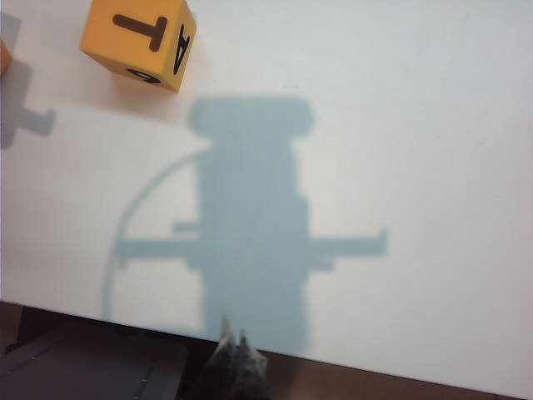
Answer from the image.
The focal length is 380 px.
From the current fingertip position, the yellow-orange block @ (x=139, y=39) is reached by moving 0.07 m left, 0.04 m up and 0.18 m forward.
The camera is separated from the yellow block @ (x=6, y=57) by 0.27 m.
To face the yellow block @ (x=6, y=57) head-on, the hand should translate 0.18 m left and 0.03 m up.
